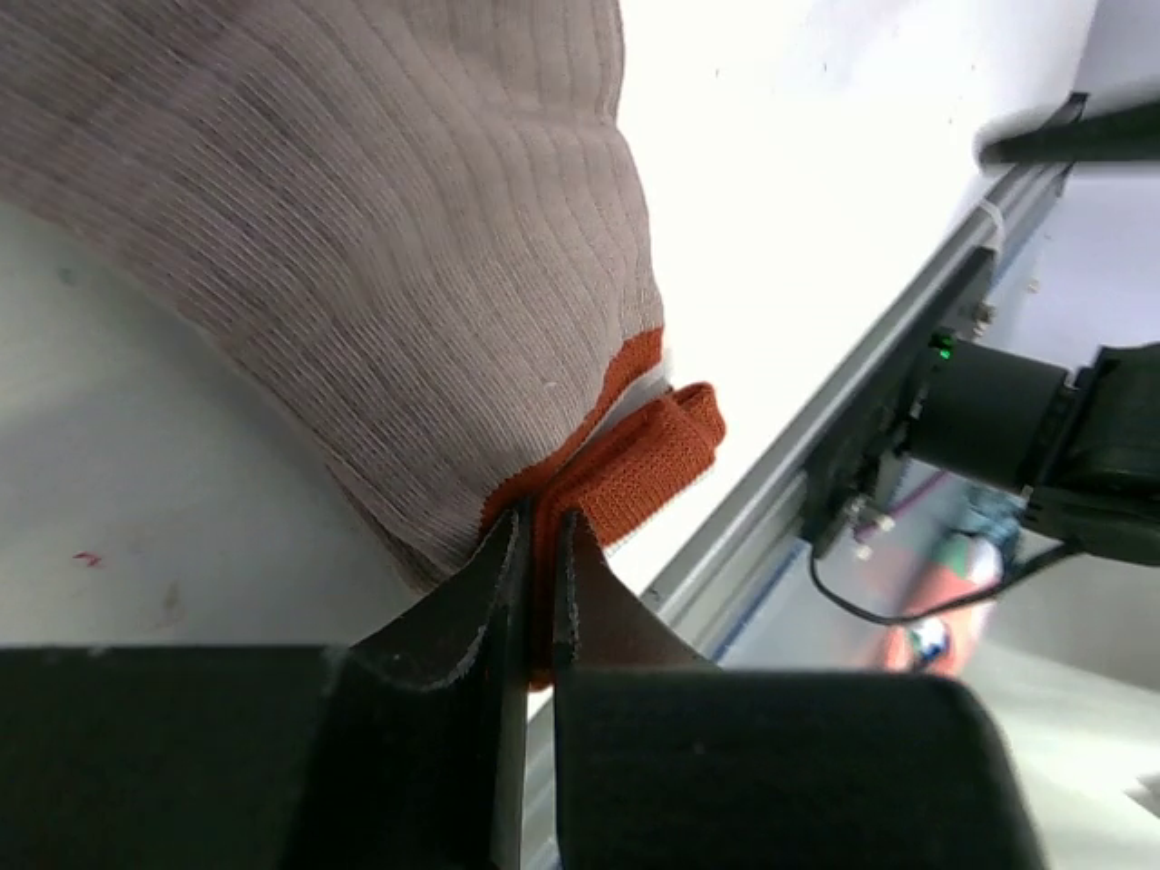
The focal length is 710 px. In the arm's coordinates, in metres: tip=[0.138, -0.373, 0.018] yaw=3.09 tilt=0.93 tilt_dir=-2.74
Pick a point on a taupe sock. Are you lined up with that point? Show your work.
Taupe sock: at (385, 198)
Spot straight below the gripper: (517, 507)
Error right in the image ≈ -0.031 m
Error up in the image ≈ 0.071 m
Image right, in the arm's axes = (cos(yaw), sin(yaw)) = (cos(3.09), sin(3.09)) = (-0.999, 0.052)
Image up, in the arm's axes = (-sin(yaw), cos(yaw)) = (-0.052, -0.999)
Move = error right * image right + error up * image up = -0.031 * (-0.999, 0.052) + 0.071 * (-0.052, -0.999) = (0.027, -0.073) m
Target = tip + move = (0.138, -0.373) + (0.027, -0.073) = (0.165, -0.446) m
Length of the move = sqrt(0.027^2 + (-0.073)^2) = 0.078 m
Lined up (within 0.02 m)? 0.078 >= 0.02, so no
